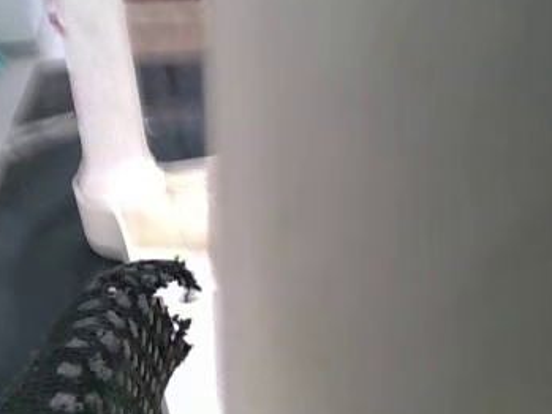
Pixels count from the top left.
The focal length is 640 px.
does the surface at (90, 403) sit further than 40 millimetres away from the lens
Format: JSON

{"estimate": true}

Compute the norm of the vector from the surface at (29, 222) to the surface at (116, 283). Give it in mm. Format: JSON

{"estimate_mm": 333}

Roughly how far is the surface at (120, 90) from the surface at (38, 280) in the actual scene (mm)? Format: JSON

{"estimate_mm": 120}

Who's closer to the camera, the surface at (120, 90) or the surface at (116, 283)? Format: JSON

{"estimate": "surface at (116, 283)"}

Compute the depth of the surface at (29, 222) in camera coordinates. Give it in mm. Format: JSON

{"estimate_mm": 396}

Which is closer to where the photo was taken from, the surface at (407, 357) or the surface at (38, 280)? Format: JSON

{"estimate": "surface at (407, 357)"}

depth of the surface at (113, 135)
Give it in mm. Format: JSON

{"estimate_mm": 382}

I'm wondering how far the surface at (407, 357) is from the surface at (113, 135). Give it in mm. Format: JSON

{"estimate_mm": 358}

